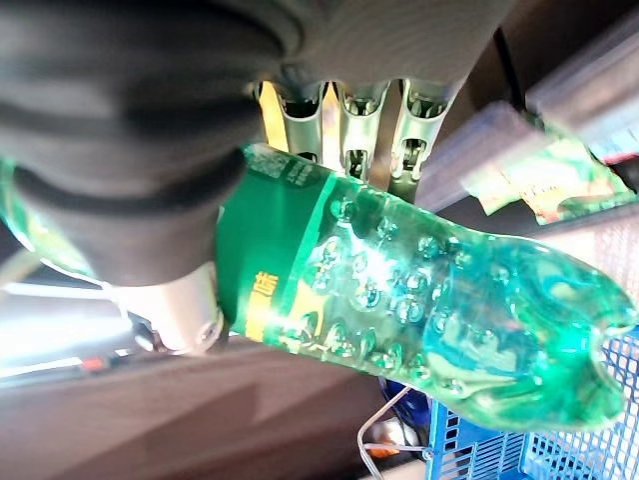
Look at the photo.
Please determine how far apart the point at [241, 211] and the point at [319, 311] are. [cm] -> 3.7 centimeters
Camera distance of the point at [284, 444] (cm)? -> 96.3 centimeters
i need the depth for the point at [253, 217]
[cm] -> 9.2 centimeters
